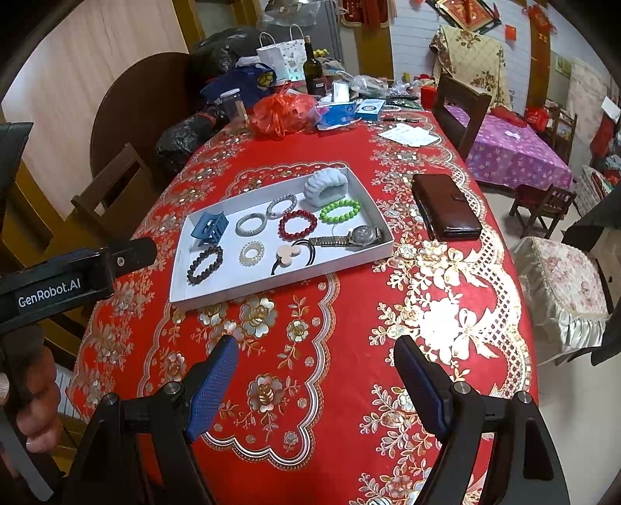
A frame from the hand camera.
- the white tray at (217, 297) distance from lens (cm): 31.7
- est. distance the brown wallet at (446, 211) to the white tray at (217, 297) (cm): 37.9
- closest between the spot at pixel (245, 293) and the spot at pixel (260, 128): spot at pixel (245, 293)
